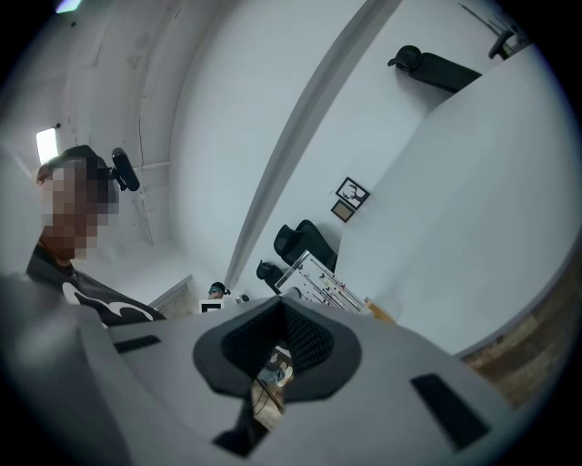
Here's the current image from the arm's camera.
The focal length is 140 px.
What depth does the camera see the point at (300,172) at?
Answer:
approximately 0.994 meters
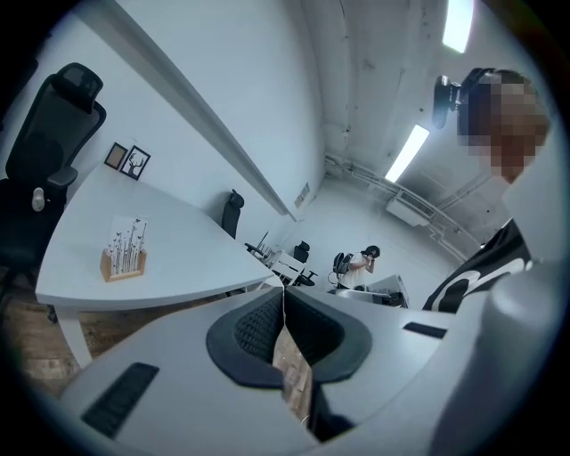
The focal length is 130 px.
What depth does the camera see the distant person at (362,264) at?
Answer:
approximately 1.948 meters
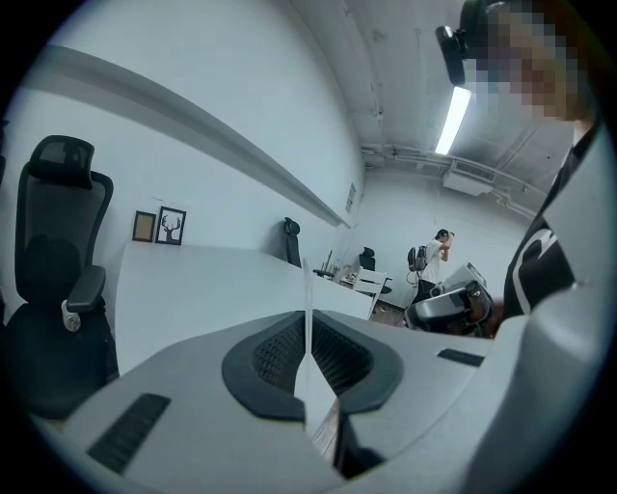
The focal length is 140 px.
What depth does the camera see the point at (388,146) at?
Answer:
approximately 2.137 meters
